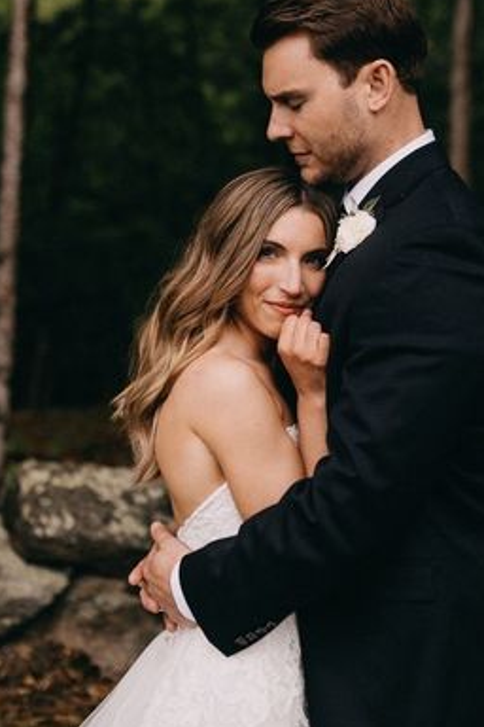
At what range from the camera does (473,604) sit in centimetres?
278

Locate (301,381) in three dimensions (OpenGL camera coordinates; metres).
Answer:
(0.14, -0.04, -2.91)

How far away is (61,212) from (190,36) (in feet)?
9.98

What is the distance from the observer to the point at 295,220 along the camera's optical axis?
3235 mm

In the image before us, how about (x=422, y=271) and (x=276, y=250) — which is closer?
(x=422, y=271)

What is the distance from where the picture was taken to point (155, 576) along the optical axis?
3.06 metres

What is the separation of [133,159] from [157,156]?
0.40 metres

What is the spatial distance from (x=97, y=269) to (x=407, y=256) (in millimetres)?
11630

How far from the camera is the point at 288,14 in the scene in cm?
287

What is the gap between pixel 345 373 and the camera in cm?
270

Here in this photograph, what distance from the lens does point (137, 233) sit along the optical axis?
46.8ft

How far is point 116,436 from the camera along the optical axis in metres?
10.3

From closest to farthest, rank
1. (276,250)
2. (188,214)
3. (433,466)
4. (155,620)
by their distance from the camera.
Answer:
(433,466), (276,250), (155,620), (188,214)

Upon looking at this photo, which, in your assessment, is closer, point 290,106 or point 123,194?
point 290,106

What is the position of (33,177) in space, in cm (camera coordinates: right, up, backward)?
(-264, 236, -1570)

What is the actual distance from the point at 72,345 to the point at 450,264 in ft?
42.0

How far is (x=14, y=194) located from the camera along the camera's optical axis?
25.2 ft

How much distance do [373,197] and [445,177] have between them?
178 millimetres

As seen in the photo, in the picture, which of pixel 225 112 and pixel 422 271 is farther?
pixel 225 112

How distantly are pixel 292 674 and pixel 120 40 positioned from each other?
13.5m

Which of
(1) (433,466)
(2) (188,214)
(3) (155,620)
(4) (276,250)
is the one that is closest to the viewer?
(1) (433,466)

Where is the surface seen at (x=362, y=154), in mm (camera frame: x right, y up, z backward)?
(288, 503, -2942)

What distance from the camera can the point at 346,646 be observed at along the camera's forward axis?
2.85m
